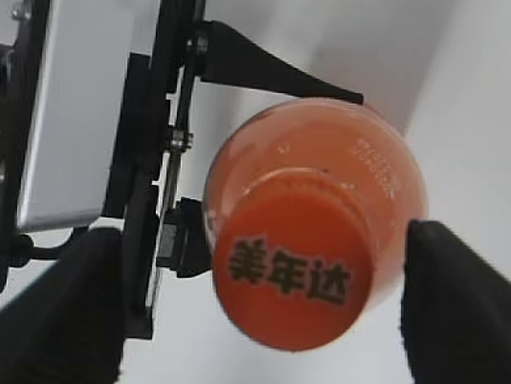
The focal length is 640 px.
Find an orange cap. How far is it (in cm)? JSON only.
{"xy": [291, 261], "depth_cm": 11.2}
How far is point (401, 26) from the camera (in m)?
0.337
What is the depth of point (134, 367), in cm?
37.3
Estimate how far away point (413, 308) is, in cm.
11.3
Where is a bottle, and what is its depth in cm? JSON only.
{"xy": [315, 192], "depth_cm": 11.4}
